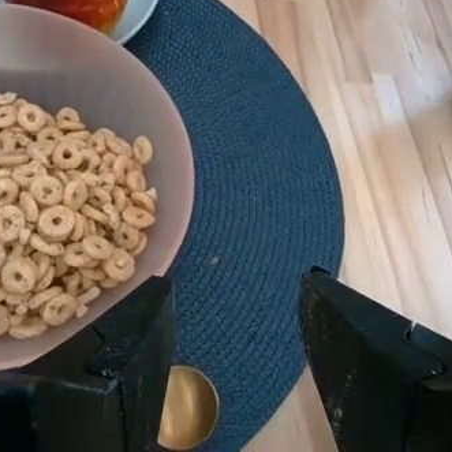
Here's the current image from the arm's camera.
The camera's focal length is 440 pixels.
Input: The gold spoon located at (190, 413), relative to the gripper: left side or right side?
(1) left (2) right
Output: 1
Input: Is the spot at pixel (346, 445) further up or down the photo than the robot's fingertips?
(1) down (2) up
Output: 1
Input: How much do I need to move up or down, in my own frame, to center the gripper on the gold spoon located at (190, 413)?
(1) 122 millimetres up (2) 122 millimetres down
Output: 2
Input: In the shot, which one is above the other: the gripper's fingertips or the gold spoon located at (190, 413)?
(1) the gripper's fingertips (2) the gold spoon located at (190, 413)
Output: 1
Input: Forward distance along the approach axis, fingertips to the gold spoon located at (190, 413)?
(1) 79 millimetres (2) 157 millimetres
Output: 1
